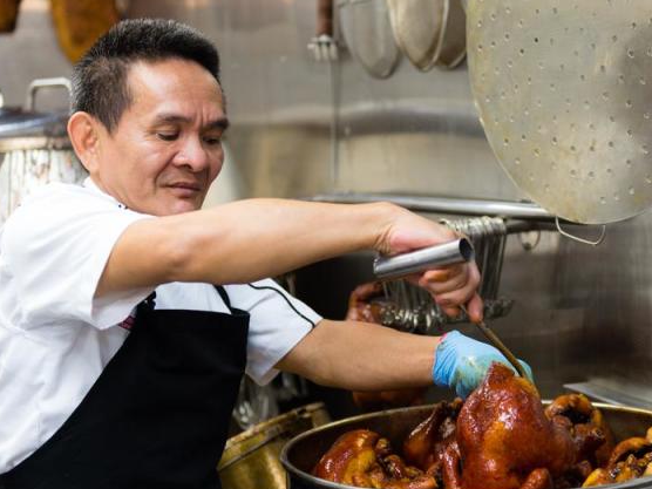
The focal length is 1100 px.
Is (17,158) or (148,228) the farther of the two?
(17,158)

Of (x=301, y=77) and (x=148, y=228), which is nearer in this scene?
(x=148, y=228)

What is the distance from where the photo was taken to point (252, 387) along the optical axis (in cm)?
286

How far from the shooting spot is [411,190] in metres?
2.67

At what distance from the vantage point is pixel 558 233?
2097 mm

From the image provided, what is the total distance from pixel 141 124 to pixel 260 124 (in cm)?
188

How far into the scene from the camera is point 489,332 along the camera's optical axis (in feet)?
5.09

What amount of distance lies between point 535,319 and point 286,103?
1366 millimetres

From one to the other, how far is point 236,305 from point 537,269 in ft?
2.16

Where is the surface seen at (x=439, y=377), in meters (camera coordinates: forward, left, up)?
(1.74, -0.18, -0.21)

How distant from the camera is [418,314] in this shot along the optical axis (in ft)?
6.87

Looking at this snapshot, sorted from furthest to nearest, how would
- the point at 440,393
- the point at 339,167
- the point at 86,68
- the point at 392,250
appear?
1. the point at 339,167
2. the point at 440,393
3. the point at 86,68
4. the point at 392,250

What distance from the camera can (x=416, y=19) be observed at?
2347 mm

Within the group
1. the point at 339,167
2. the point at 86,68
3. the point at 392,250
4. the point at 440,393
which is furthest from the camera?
the point at 339,167

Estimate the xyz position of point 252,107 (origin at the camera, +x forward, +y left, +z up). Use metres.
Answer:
(3.57, 0.23, 0.44)

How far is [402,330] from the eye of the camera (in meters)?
2.10

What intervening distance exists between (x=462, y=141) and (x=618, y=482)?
120 cm

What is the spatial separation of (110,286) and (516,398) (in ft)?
1.81

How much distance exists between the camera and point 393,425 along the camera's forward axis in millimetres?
1768

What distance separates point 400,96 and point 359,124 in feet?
0.81

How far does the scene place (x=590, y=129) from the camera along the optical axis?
1.64 metres

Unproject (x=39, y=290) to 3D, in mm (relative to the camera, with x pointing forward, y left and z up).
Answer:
(1561, 396, -63)
